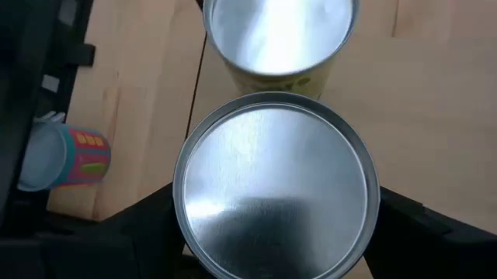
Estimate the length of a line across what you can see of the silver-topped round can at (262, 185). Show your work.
True span ≈ 6.4 cm
Edges: (173, 185), (378, 185)
Apparent span = 378 − 173 = 205 px
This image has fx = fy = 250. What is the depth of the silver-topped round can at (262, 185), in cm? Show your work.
Depth = focal length × true span ÷ apparent span = 250 × 6.4 ÷ 205 = 7.8 cm
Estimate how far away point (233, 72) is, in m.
0.122
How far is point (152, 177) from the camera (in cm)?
26.2
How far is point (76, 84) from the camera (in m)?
0.286
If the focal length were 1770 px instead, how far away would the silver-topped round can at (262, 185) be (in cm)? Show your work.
Depth = focal length × true span ÷ apparent span = 1770 × 6.4 ÷ 205 = 55.3 cm
